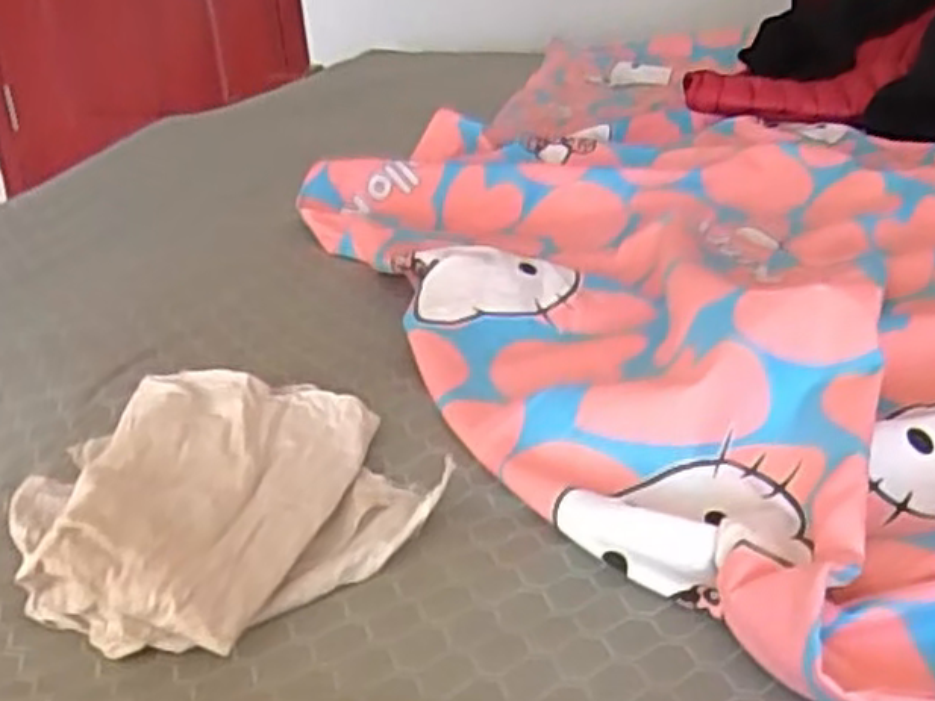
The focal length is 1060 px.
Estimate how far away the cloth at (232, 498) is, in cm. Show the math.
Edge pixels: (8, 506), (437, 506)
True span ~ 26.2 cm
Span in the image = 437 - 8 = 429 px
Depth = focal length * true span / span in the image = 1060 * 26.2 / 429 = 64.7 cm
